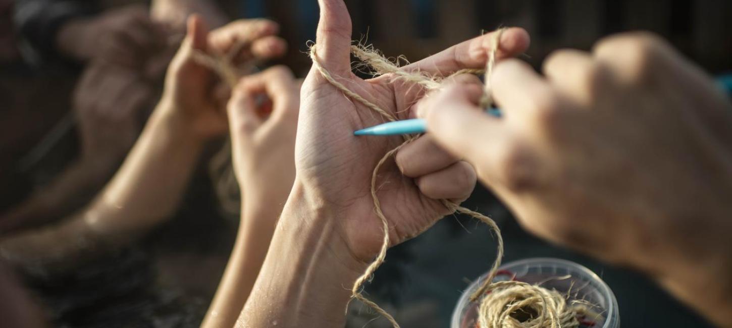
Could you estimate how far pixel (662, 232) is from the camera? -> roughly 311 mm
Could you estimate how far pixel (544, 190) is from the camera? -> roughly 315 mm
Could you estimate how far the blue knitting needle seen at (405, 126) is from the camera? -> roughly 391 mm
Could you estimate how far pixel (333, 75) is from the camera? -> roughly 422 mm
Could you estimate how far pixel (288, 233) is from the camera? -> roughly 438 mm
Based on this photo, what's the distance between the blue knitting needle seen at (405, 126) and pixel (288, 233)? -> roughly 98 mm
